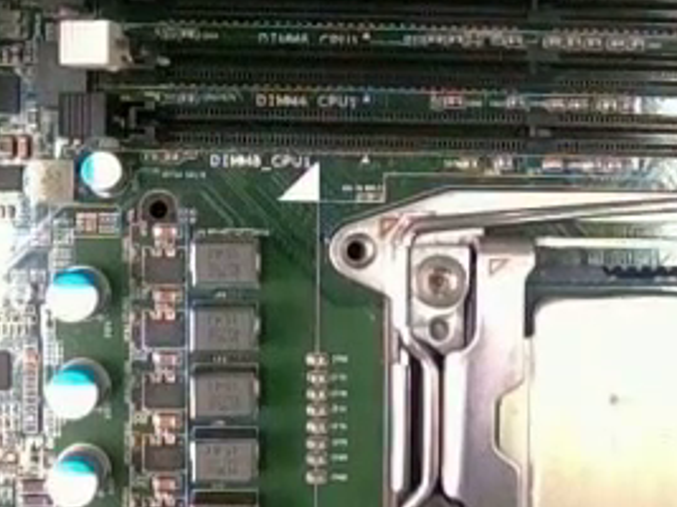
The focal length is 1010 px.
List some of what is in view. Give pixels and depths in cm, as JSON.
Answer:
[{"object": "cpu", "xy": [647, 429], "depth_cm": 16.3}]

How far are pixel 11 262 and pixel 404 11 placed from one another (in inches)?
3.00

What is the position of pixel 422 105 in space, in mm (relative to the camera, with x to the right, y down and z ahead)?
(14, -24, 166)

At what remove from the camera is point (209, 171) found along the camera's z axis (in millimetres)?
165

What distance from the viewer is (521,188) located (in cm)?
16.8

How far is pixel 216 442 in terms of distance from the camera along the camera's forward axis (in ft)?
0.52

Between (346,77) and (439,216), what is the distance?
0.03m

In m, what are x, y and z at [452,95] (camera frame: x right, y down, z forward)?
(0.019, -0.026, 0.166)

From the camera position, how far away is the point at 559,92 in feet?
0.55

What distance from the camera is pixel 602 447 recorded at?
16.3 cm

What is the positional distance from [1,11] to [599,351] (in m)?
0.11

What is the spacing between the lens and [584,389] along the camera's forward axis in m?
0.16

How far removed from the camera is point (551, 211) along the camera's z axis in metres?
0.17

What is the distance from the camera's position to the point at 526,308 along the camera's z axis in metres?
0.16

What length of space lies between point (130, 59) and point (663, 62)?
0.09 meters
